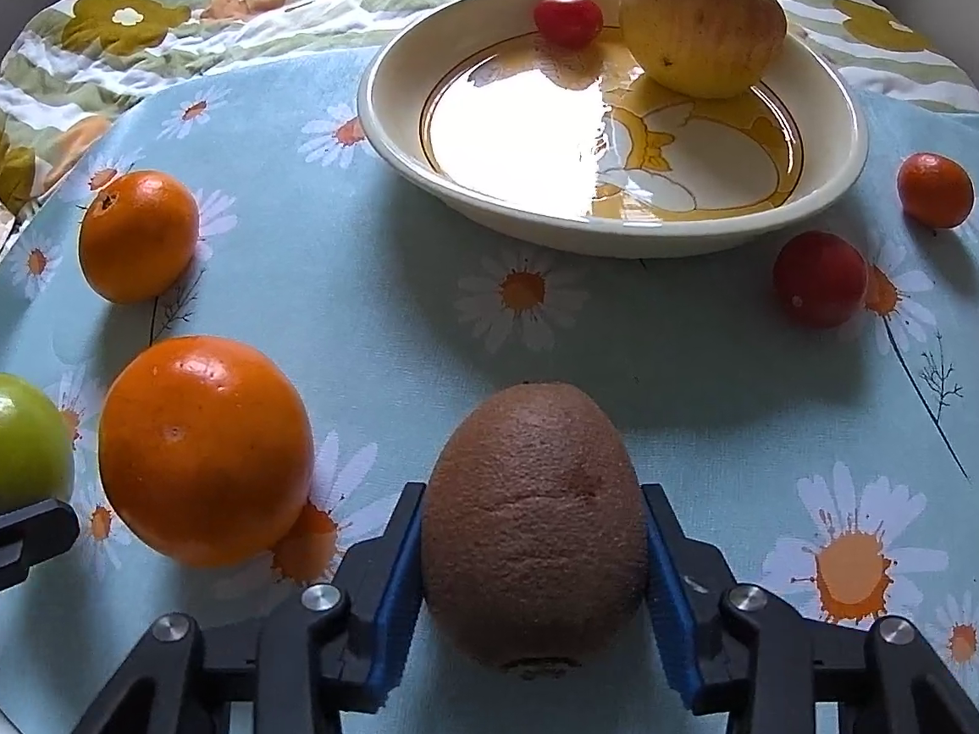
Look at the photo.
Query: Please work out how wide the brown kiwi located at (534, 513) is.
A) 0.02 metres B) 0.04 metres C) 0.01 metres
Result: B
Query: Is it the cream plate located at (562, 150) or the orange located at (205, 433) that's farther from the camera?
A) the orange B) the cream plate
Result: B
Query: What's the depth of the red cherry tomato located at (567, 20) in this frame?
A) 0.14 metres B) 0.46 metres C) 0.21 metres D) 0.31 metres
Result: C
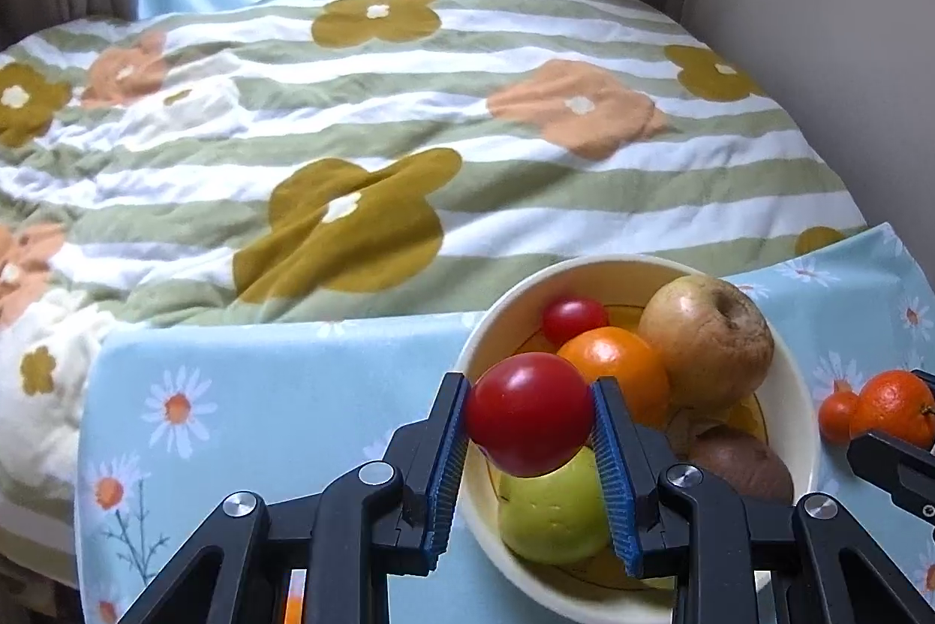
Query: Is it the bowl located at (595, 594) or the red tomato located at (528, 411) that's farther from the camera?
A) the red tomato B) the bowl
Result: B
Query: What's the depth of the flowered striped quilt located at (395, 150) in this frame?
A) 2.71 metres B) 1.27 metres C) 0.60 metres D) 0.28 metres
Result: C
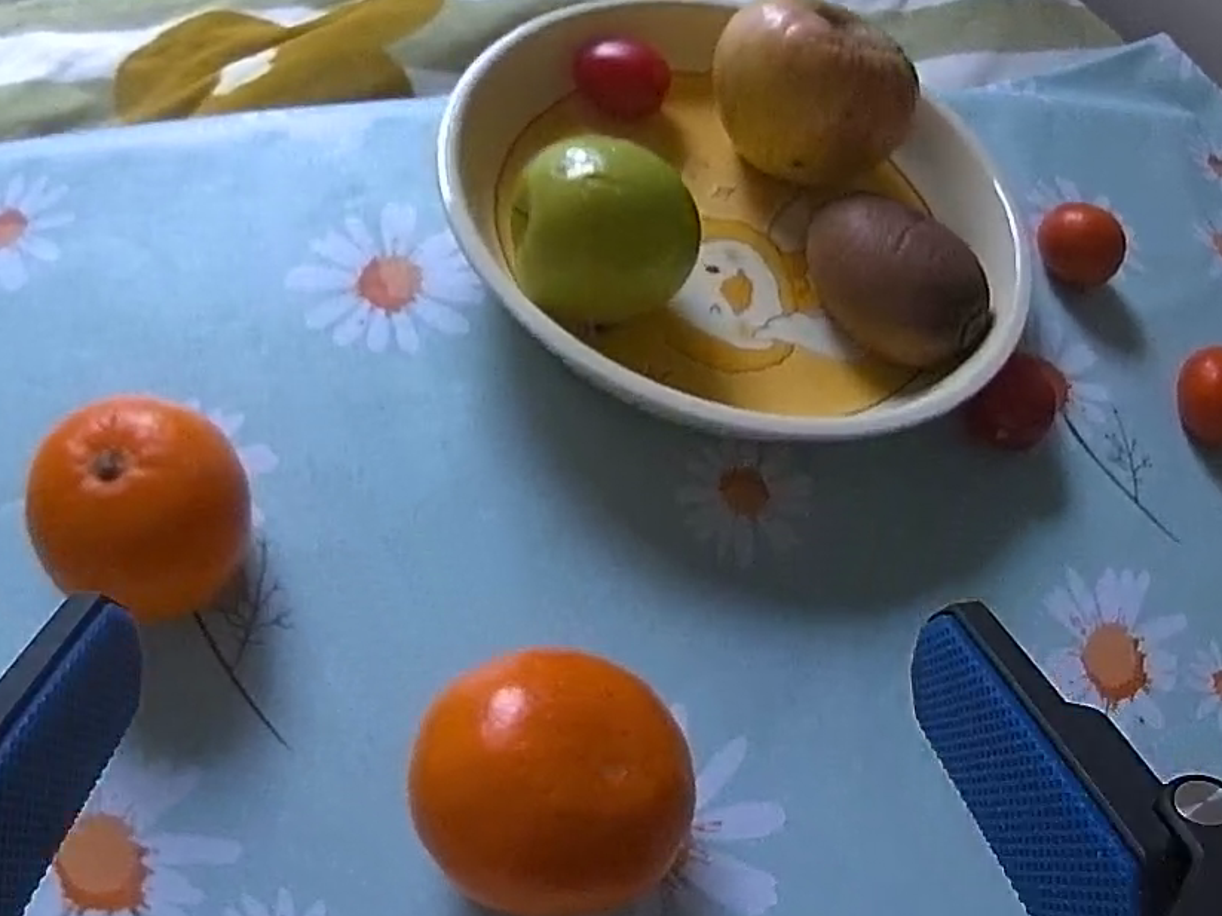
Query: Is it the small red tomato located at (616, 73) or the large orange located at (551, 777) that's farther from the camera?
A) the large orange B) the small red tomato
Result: B
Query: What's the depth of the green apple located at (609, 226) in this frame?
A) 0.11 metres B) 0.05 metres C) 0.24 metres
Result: C
